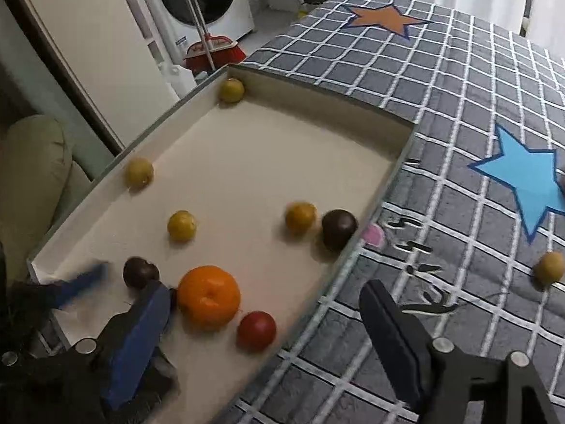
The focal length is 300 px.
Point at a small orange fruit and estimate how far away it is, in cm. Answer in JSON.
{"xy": [207, 292], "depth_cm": 16.2}
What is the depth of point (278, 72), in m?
0.330
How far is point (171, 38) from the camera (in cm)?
116.3
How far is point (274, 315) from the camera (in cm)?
18.1
